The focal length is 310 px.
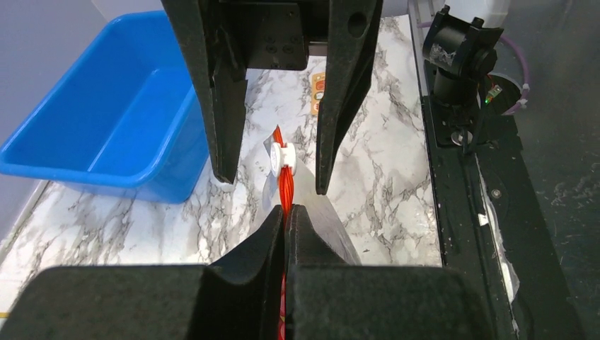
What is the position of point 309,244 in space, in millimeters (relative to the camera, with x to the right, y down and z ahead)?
(2, 22, 94)

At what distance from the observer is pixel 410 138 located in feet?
1.58

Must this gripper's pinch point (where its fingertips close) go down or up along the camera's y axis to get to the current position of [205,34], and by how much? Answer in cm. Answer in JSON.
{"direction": "up", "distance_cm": 7.9}

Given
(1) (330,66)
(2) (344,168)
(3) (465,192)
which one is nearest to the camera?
(1) (330,66)

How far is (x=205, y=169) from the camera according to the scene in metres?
0.53

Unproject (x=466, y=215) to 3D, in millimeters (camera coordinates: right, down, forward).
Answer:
(215, 55, 401)

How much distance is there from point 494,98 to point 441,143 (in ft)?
0.42

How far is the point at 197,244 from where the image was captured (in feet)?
1.51

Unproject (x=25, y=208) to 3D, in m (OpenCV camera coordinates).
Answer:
(-0.526, 0.066, 0.574)

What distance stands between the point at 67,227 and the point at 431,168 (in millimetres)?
612

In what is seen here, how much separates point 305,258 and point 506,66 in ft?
1.94

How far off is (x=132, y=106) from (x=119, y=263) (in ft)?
1.17

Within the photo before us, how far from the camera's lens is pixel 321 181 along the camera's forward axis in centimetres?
15.4

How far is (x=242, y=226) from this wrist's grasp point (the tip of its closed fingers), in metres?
0.33

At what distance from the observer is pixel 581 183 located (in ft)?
1.28

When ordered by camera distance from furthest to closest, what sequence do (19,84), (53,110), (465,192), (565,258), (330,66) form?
1. (19,84)
2. (53,110)
3. (465,192)
4. (565,258)
5. (330,66)

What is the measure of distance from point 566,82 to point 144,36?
0.79m

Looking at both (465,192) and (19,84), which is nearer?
(465,192)

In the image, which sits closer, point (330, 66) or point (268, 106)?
point (330, 66)

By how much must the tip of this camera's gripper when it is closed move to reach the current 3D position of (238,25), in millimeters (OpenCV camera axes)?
(-27, -97, 13)

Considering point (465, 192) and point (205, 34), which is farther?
point (465, 192)

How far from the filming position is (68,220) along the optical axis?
1.756ft

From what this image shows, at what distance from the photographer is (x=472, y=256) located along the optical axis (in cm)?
37.3

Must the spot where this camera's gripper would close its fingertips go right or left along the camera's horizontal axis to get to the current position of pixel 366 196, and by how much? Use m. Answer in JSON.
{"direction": "right", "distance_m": 0.100}

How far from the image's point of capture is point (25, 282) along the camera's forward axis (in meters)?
0.48

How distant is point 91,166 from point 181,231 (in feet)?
0.88

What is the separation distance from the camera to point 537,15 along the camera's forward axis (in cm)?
56.6
